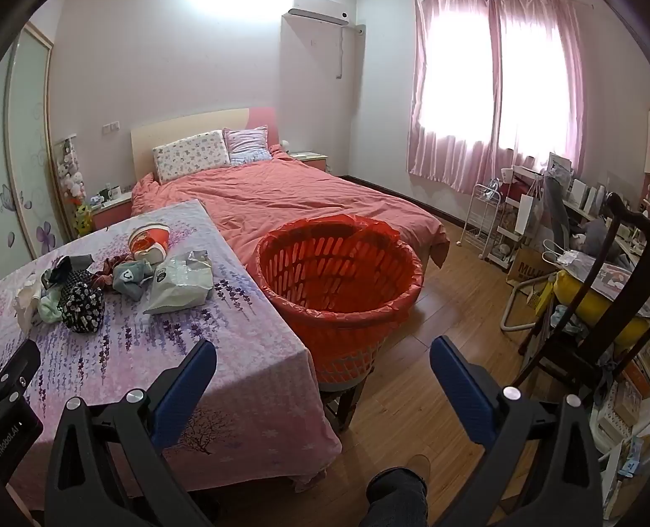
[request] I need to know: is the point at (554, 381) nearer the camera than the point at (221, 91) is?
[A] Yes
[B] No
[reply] A
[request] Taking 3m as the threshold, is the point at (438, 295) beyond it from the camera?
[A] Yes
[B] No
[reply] B
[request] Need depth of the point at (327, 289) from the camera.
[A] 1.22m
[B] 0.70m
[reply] B
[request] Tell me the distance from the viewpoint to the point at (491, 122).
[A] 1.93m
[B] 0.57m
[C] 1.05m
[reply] A
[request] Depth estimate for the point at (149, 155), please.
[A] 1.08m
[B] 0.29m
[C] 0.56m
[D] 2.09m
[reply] D
